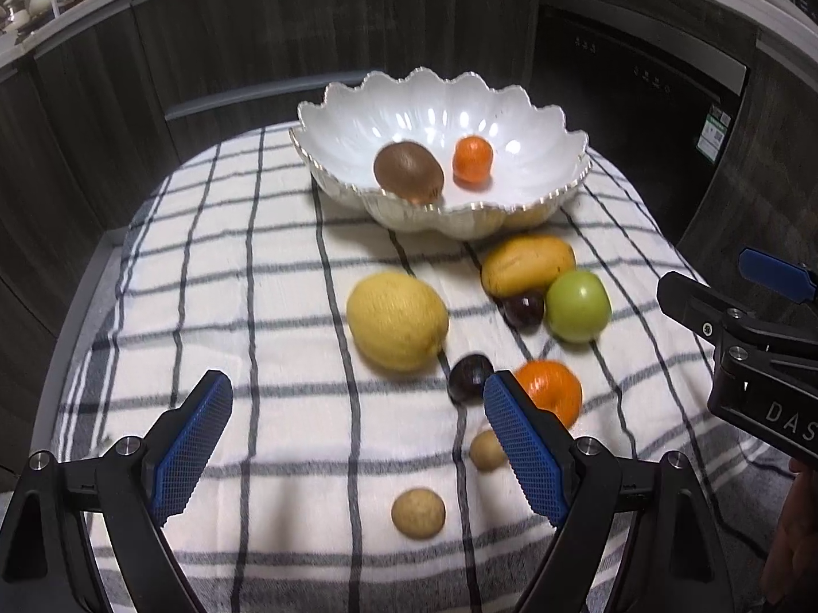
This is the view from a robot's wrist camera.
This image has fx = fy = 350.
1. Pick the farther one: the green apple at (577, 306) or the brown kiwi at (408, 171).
brown kiwi
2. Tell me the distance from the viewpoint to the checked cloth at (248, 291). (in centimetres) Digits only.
26.1
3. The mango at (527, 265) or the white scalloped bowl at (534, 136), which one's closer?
mango
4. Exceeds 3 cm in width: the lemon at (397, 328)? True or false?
True.
